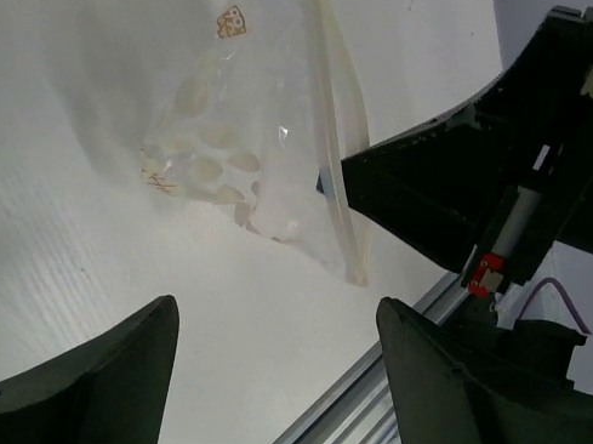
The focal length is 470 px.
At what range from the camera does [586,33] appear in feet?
0.48

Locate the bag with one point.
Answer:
(243,153)

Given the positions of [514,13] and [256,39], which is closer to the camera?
[256,39]

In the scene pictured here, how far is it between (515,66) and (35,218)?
25.1cm

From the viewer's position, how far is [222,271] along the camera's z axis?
13.90 inches

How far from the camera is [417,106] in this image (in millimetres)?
507

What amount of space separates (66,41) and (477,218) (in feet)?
0.80

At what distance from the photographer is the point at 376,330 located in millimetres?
483

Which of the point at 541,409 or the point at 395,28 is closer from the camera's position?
the point at 541,409

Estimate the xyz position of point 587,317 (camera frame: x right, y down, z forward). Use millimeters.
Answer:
(483, 158, 780)

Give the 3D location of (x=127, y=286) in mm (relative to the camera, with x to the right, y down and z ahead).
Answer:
(-110, 42, 304)

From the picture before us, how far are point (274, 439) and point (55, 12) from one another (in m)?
0.35

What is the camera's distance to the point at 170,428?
12.92 inches

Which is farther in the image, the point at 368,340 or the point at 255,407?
the point at 368,340

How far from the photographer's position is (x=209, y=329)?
34.7cm

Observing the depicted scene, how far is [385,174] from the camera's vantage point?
0.21m

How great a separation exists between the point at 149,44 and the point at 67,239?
0.442 ft

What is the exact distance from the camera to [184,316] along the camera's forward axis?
0.33m
